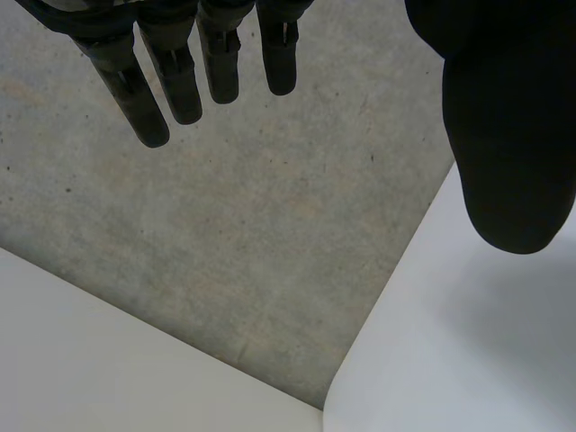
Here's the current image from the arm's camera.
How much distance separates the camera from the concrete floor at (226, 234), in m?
0.503
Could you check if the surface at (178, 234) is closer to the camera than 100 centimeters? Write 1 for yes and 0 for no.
1
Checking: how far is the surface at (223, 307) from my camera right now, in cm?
51.8
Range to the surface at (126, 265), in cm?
51.8
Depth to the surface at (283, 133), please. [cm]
48.1
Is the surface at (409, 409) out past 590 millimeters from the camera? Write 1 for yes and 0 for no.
0
